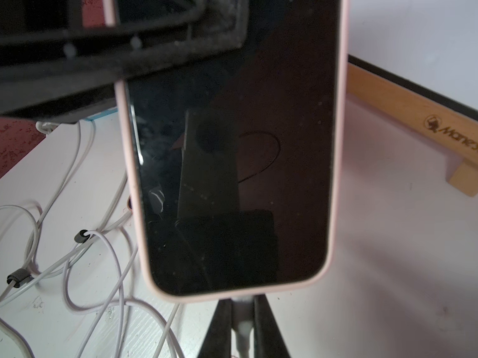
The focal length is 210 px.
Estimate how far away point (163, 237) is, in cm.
7.6
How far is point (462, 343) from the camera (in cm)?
13.4
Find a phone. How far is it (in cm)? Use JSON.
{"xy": [232, 123], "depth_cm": 7.2}
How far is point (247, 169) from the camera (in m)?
0.076
